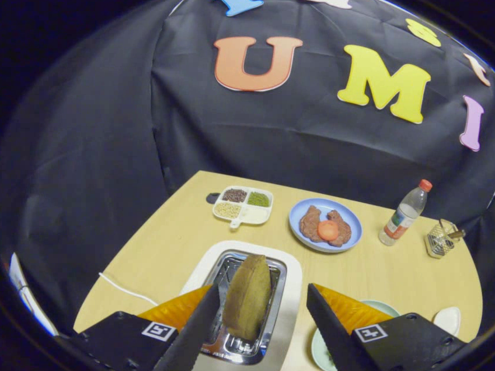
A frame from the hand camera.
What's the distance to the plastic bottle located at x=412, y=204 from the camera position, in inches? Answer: 14.4
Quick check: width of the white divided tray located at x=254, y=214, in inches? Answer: 6.2
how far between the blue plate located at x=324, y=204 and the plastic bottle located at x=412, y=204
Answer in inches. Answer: 10.6
